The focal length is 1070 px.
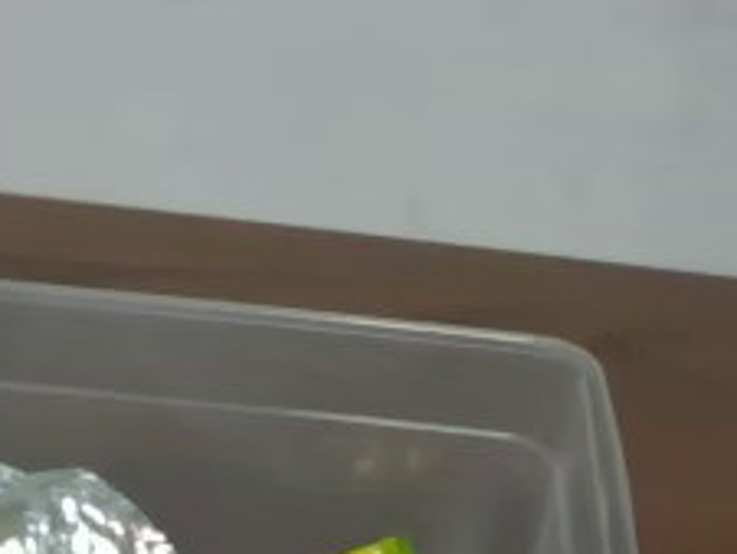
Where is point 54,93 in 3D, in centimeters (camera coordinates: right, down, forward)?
(-17.5, -10.1, 62.3)

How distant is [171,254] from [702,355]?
0.285 metres

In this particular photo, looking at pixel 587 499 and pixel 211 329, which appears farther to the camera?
pixel 211 329

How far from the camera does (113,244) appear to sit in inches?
23.57

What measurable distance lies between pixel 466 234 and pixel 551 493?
0.322 m

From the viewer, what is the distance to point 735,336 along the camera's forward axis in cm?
53.4

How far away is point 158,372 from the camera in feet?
1.103

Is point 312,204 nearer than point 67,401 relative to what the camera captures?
No

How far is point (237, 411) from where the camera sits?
337mm

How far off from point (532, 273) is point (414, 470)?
27.6cm

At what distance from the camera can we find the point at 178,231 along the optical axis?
61.7cm

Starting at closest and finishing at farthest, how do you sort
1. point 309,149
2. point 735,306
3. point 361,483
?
point 361,483 → point 735,306 → point 309,149

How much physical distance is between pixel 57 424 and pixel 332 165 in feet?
0.975

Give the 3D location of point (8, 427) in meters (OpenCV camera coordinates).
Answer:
(-0.117, 0.050, 0.350)

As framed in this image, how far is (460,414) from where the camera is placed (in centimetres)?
32.3

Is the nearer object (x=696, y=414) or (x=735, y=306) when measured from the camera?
(x=696, y=414)

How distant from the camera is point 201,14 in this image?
59.2cm

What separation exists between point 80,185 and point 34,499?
14.06 inches

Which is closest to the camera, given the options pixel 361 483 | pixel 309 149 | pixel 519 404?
pixel 519 404

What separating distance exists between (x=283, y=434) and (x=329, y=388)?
0.077ft

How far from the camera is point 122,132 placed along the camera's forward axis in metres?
0.625

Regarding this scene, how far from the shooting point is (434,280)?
1.891 ft

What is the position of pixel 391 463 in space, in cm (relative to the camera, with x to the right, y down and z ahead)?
(0.8, 6.0, 33.4)
